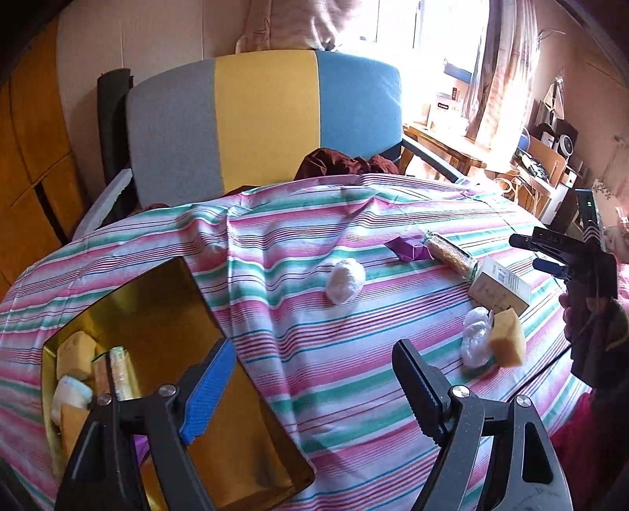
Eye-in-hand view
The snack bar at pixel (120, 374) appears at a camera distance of 19.4 cm.
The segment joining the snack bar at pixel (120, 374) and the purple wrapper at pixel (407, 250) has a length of 40.7 cm.
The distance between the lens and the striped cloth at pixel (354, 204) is 41.3 cm.
